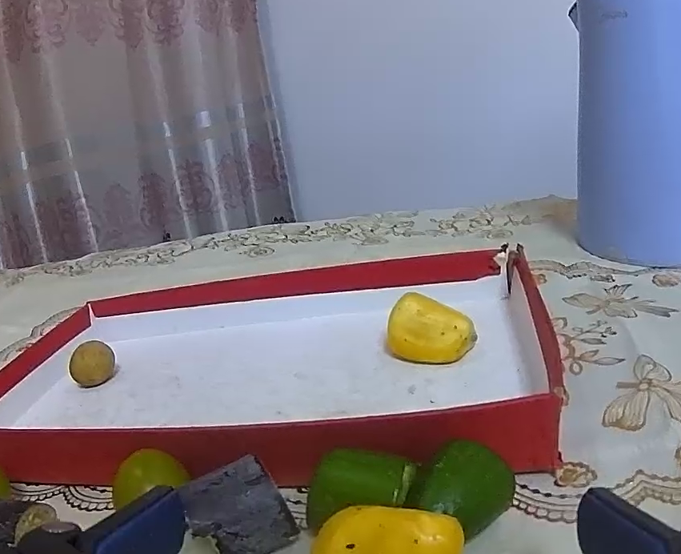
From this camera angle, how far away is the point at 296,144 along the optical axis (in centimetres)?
146.0

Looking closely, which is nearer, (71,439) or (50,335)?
(71,439)

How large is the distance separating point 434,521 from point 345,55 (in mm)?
1294

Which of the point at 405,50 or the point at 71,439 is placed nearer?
the point at 71,439

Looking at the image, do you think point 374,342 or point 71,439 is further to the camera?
point 374,342

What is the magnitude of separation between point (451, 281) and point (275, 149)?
1160mm

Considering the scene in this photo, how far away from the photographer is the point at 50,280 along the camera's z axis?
684mm

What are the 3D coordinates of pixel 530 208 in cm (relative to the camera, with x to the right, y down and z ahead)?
(20.8, -7.9, 63.6)

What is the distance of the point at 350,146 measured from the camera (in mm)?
1386

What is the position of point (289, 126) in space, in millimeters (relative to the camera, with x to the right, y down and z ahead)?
(-129, -374, 1452)

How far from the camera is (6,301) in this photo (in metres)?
0.64

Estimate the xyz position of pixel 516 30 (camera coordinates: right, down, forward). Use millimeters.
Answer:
(346, -511, 1107)

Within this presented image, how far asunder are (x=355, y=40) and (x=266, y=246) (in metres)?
0.84

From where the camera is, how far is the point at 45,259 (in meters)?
1.12

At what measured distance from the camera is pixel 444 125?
1256 millimetres

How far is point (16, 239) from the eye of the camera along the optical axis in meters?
1.04

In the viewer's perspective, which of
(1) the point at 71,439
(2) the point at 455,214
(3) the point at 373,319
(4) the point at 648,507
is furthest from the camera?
(2) the point at 455,214

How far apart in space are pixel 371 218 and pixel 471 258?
0.31m

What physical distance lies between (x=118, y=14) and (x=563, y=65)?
36.14 inches

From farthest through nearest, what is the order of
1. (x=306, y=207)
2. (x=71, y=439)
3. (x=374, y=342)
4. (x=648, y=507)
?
(x=306, y=207)
(x=374, y=342)
(x=71, y=439)
(x=648, y=507)

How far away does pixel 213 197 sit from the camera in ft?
4.56

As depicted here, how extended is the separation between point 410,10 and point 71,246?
2.818 ft

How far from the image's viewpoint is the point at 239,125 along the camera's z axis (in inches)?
56.30
